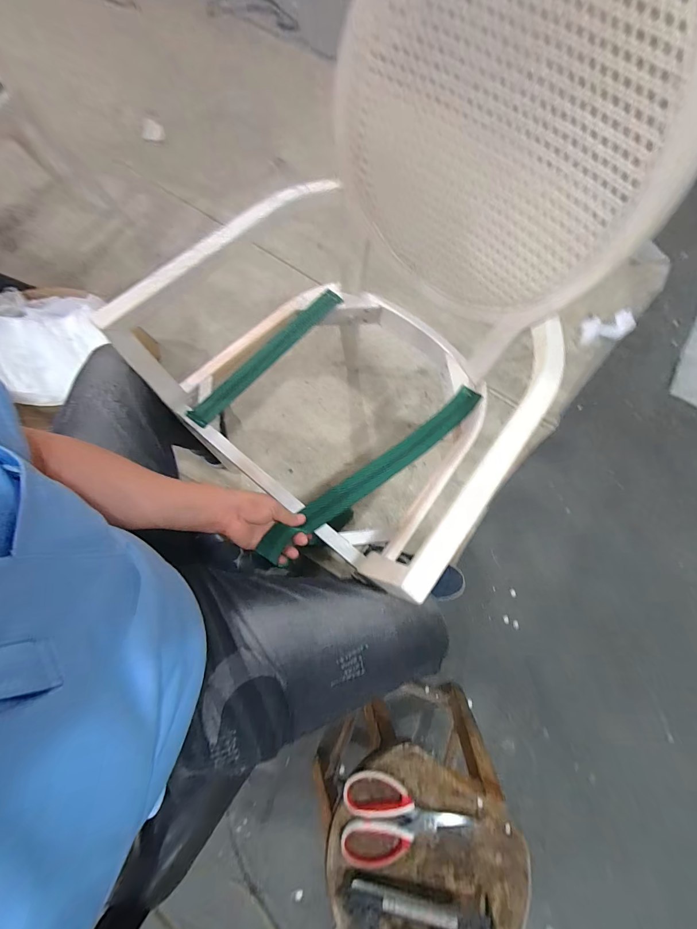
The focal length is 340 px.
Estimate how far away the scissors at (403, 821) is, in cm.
46.6
